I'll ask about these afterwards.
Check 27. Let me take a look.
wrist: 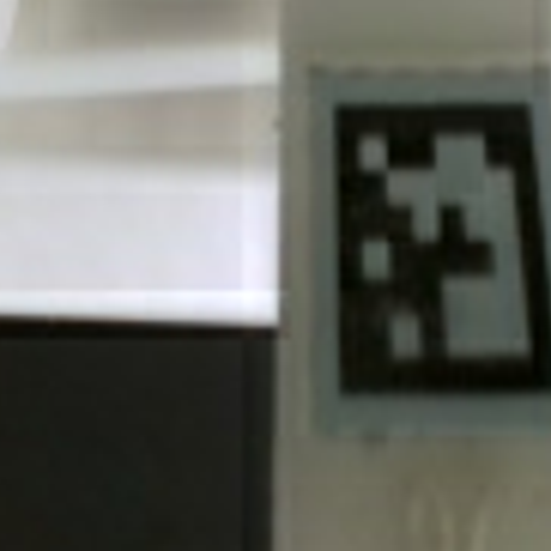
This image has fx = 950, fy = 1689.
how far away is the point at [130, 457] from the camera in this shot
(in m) Depth: 0.224 m.
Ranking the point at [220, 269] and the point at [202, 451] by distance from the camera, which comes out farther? The point at [202, 451], I'd say.
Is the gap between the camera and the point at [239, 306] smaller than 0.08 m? No.
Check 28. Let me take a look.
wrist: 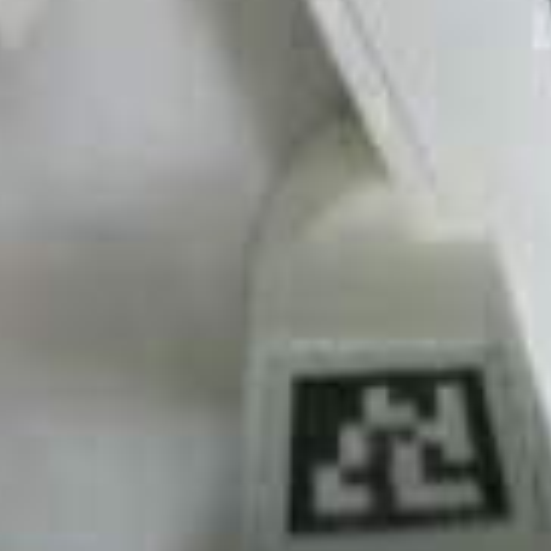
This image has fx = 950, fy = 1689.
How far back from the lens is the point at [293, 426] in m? About 0.090 m.
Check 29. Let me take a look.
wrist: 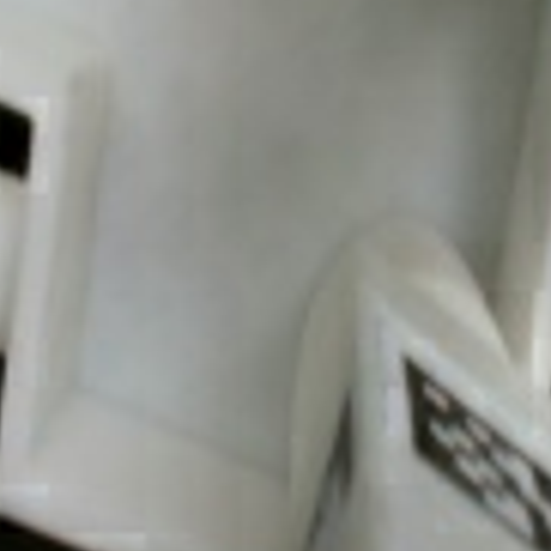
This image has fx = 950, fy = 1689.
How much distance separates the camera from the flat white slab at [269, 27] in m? It's roughly 0.152 m from the lens.
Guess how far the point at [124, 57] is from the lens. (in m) It's about 0.153 m away.
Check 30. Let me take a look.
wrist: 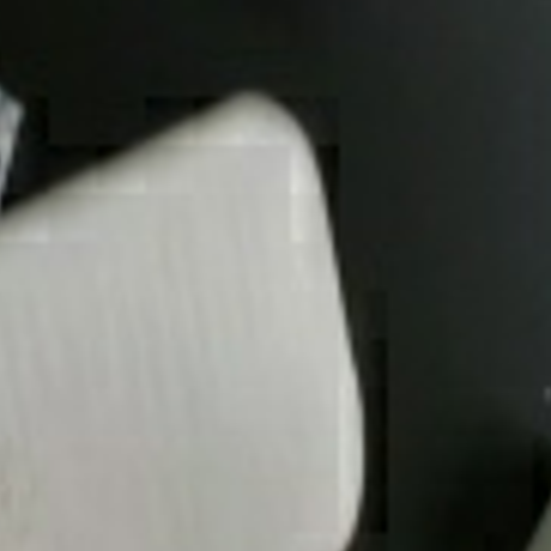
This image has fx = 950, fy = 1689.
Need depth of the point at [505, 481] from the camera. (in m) Close to 0.208 m.
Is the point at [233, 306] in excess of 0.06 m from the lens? Yes.
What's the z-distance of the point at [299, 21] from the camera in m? About 0.198 m from the camera.
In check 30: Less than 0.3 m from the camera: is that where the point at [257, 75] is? Yes.
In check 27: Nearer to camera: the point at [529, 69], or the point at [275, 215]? The point at [529, 69] is closest.
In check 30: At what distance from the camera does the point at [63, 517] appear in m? 0.116 m or so.
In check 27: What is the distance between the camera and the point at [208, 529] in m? 0.236 m.
